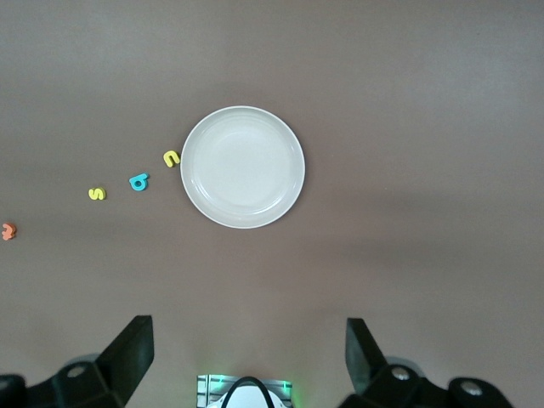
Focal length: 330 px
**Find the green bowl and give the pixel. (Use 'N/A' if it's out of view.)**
N/A

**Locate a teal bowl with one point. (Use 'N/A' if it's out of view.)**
N/A

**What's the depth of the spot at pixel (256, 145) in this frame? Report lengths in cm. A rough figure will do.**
54

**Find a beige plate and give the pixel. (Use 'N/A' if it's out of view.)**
(242, 167)

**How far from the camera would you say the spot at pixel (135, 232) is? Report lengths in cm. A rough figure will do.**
59

